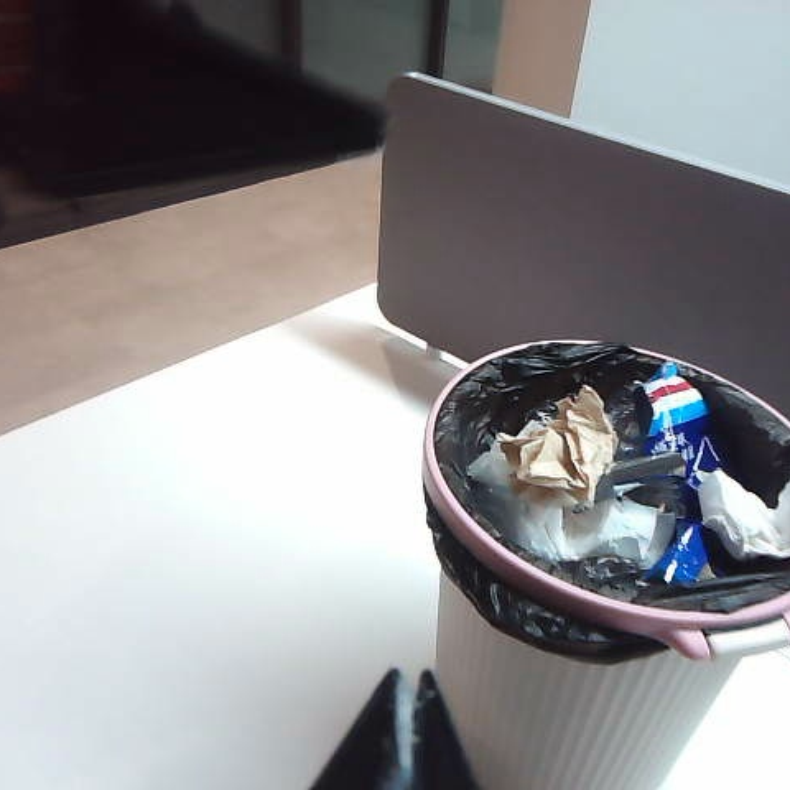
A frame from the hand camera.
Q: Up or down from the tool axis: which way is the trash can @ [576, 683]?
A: down
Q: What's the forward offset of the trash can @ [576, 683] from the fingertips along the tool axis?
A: around 19.9 centimetres
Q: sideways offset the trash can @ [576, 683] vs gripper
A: 5.9 centimetres to the right
